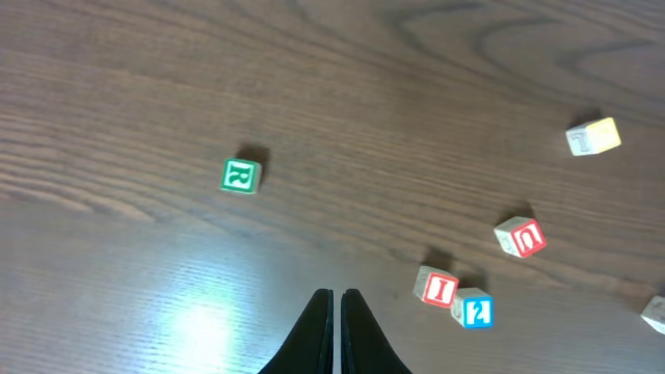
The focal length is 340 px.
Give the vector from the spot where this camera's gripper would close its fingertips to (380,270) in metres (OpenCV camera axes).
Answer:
(0.049, 0.053, 0.258)

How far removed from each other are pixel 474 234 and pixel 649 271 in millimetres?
209

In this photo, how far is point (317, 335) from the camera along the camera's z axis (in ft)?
0.222

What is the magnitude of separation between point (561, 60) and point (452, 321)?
308mm

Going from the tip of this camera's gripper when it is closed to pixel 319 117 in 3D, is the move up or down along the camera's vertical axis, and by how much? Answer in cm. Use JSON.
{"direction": "up", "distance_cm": 10.5}

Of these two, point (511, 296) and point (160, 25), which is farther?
point (511, 296)

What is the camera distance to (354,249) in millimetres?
351

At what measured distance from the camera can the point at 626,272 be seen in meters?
0.372

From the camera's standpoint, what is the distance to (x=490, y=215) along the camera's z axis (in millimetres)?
361

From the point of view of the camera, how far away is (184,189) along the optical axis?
33.8cm

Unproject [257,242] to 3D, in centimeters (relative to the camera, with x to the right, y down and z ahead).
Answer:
(-7.9, 5.6, 34.4)

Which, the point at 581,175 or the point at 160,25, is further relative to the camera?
the point at 581,175

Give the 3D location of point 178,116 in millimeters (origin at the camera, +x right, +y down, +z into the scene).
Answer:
(-157, -71, 337)

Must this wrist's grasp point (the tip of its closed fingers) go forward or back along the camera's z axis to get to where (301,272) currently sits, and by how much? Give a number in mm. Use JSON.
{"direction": "forward", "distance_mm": 252}

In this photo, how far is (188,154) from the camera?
1.110 ft

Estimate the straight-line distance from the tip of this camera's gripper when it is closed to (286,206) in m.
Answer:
0.255

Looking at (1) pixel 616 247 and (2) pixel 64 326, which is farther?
(1) pixel 616 247

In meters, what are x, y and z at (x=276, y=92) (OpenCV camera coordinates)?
(-0.059, -0.096, 0.344)

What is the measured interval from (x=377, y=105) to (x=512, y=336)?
0.947 feet

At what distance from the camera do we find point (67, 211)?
0.330 m

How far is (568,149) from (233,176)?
1.169 ft

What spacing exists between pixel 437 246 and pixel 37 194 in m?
0.406

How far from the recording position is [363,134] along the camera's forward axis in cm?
35.1

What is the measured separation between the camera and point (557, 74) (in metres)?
0.366

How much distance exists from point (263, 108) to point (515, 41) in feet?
0.921
